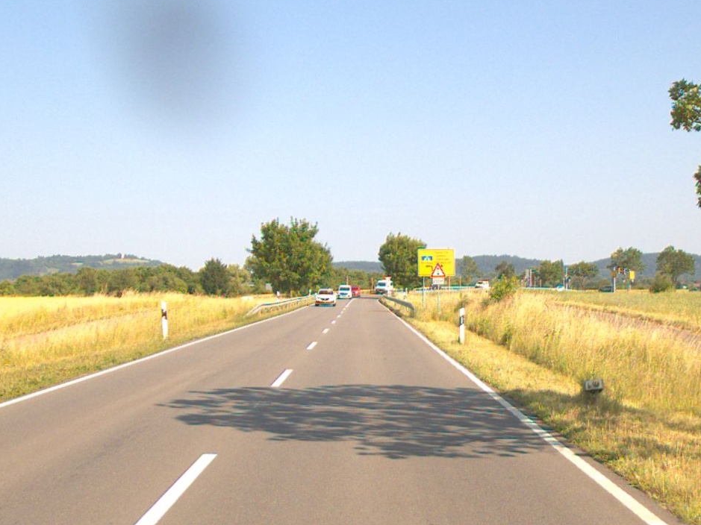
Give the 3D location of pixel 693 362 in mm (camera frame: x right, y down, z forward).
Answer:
(5936, 1642, 20641)

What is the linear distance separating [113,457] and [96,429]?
2280 millimetres

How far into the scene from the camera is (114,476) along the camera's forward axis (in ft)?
32.4

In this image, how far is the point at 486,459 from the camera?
1094 cm

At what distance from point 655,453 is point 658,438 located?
51.2 inches

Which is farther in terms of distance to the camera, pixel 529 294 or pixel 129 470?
pixel 529 294

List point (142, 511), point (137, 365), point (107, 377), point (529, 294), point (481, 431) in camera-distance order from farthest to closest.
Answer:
point (529, 294)
point (137, 365)
point (107, 377)
point (481, 431)
point (142, 511)

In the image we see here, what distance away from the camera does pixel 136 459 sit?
1090 cm

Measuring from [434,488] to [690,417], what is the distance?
24.8ft

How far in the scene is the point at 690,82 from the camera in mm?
10709

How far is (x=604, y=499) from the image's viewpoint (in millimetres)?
8927

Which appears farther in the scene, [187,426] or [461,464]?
[187,426]

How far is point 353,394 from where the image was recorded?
1781 cm

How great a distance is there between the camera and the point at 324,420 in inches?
567

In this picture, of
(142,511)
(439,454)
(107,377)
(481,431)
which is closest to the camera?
(142,511)

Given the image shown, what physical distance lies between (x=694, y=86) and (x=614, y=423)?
4.50 meters

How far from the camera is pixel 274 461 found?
1091cm

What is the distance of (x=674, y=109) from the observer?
422 inches

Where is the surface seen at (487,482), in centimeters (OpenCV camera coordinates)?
(110, 169, 965)

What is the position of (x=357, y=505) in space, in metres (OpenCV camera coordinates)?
(0.05, 1.65, 8.56)

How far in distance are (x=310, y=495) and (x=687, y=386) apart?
10.9 metres

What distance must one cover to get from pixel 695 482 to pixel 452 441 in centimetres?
340

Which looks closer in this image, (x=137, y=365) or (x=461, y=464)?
(x=461, y=464)
